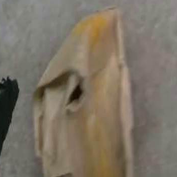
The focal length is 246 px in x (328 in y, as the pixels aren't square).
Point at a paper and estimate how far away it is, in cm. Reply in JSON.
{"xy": [94, 118], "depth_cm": 15.9}
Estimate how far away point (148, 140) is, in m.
0.199
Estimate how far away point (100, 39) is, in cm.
18.0
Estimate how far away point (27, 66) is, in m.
0.208
